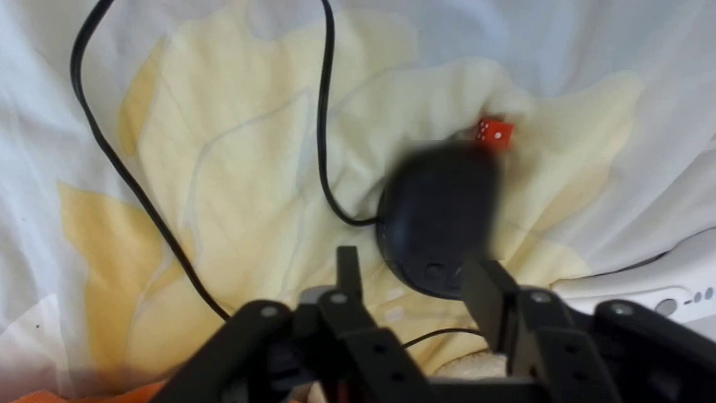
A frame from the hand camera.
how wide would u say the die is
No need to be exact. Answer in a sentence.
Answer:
The span of the die from edge to edge is 22 millimeters.
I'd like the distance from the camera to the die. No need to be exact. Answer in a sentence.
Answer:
The estimated depth of the die from the camera is 276 millimeters.
